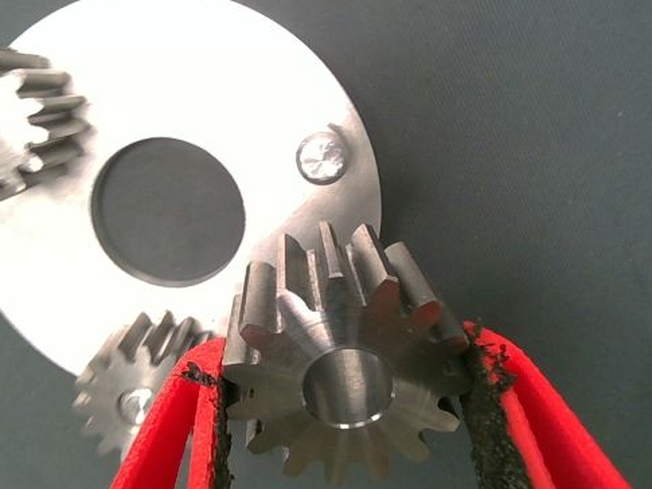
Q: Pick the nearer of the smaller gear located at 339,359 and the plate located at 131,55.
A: The smaller gear.
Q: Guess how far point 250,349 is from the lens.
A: It's 8.3cm away.
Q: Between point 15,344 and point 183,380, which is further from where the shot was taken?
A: My answer is point 15,344.
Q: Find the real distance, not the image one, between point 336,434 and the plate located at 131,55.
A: Just about 12.0cm.
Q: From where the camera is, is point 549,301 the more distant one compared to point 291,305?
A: yes
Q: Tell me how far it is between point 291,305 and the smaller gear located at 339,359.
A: Roughly 1.6cm in a straight line.
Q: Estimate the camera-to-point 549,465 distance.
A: Approximately 7.3cm.
